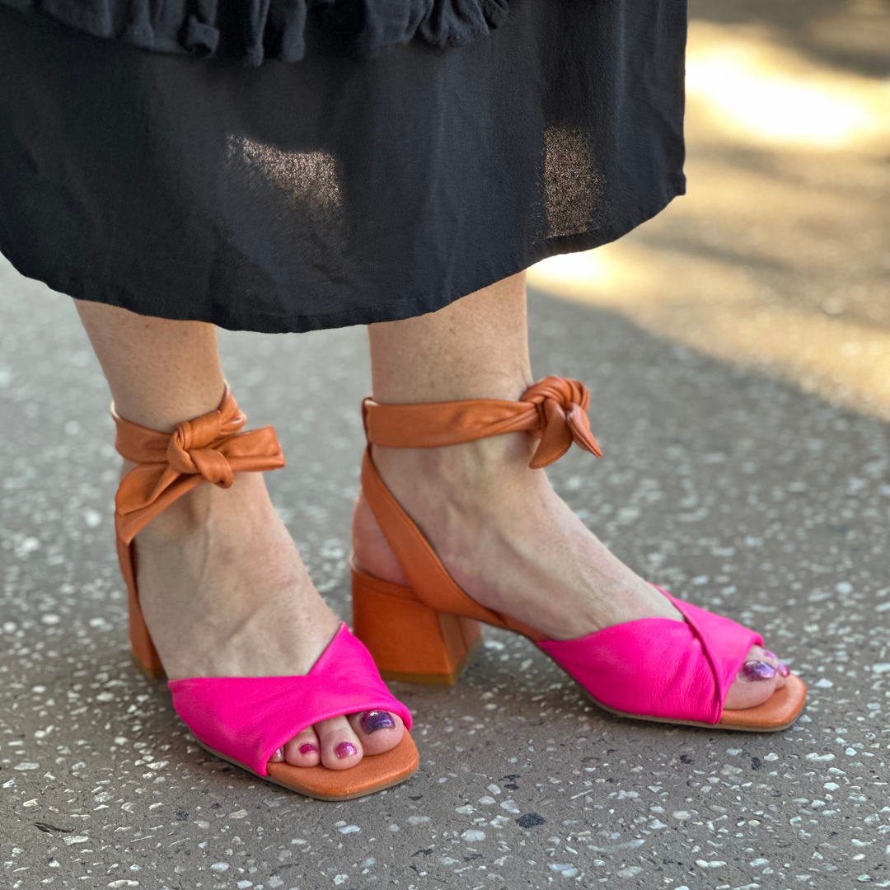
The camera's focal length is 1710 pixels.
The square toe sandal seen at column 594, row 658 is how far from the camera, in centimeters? About 88.3 centimeters from the camera.
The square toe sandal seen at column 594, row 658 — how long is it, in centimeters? Estimated 25.5 centimeters.
